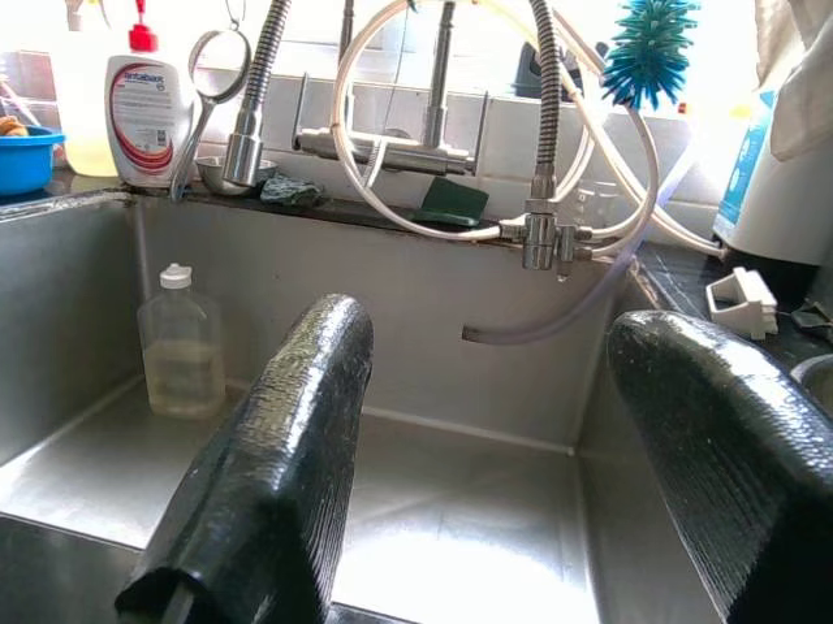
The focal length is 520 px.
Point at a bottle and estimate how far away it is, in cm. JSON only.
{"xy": [180, 319], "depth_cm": 53.8}
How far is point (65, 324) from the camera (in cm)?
50.8
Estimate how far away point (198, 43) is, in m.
0.557
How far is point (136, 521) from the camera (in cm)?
44.1
